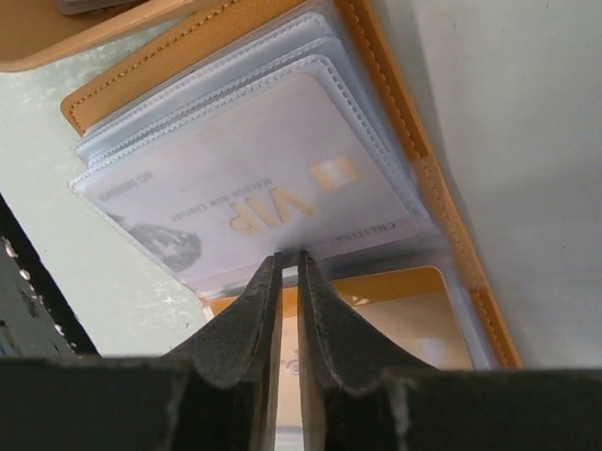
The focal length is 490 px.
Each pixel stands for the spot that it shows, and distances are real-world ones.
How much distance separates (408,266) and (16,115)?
15.2 centimetres

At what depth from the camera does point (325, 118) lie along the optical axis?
0.364 ft

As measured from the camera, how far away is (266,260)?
137 millimetres

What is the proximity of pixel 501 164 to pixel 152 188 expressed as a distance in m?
0.09

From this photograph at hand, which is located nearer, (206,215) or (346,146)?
(346,146)

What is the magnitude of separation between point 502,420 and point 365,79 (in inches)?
3.74

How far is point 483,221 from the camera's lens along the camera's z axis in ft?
0.43

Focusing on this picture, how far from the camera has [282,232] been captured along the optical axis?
0.455ft

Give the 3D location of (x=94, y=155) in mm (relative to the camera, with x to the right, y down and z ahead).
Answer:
(-63, -21, 147)

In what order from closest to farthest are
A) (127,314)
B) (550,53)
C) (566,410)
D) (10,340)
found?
(566,410) → (550,53) → (127,314) → (10,340)

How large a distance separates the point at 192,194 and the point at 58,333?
0.513 ft

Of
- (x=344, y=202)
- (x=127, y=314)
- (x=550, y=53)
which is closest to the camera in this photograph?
(x=550, y=53)

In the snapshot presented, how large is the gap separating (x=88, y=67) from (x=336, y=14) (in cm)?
8.8

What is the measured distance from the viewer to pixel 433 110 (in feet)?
0.40

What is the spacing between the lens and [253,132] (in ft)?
0.39

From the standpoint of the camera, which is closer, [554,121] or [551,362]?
[554,121]

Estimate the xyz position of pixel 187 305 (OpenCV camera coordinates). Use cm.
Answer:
(-4.6, 3.2, 19.7)

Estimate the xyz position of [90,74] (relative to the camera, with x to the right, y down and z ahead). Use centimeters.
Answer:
(-6.8, -4.9, 15.5)

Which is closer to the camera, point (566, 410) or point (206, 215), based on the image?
point (566, 410)

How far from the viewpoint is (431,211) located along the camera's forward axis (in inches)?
5.15

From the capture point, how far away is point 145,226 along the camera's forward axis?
150mm

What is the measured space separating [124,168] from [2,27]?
0.04m

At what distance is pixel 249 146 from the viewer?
0.396 ft
